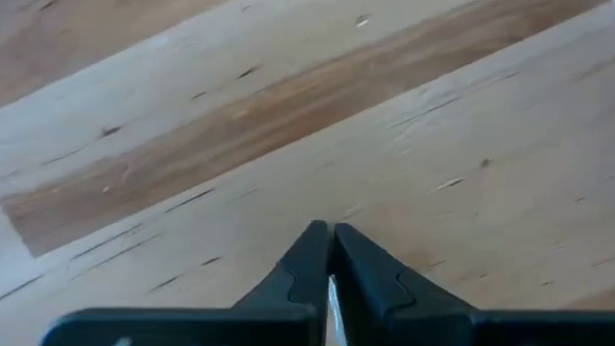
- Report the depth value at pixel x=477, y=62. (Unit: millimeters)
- 89 millimeters.
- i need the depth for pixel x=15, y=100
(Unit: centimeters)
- 9 centimeters.
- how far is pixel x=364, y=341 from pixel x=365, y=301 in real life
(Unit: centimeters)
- 1 centimeter.
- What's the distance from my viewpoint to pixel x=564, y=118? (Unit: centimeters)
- 9 centimeters.
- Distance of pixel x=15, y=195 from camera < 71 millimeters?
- No.
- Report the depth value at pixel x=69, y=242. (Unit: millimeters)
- 97 millimeters.
